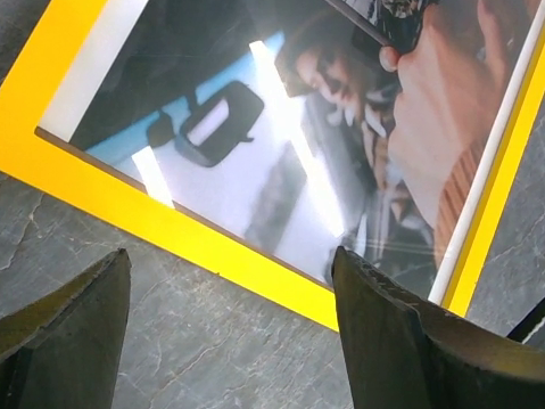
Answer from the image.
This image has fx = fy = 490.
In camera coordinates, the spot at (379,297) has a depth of 106 mm.
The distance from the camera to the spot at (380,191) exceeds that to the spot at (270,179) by 47 mm.
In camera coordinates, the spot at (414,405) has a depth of 86 mm.
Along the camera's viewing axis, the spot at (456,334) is 88 mm out.
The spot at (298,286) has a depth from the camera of 297 mm.
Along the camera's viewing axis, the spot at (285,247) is 293 mm out.
